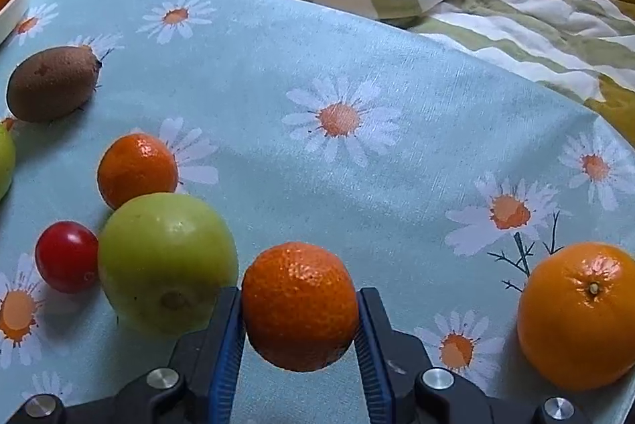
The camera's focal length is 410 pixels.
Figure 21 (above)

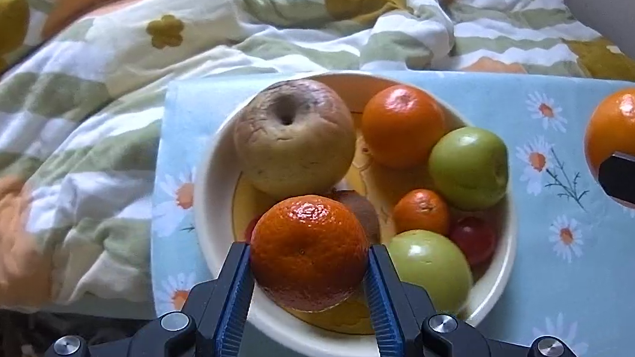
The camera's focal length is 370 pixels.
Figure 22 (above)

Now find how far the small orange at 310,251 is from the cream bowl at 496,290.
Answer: It's about 137 millimeters.
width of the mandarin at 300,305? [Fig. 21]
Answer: Probably around 30 millimeters.
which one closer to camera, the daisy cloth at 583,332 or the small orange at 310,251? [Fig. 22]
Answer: Closer: the small orange
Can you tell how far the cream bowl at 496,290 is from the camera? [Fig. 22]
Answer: Close to 180 millimeters.
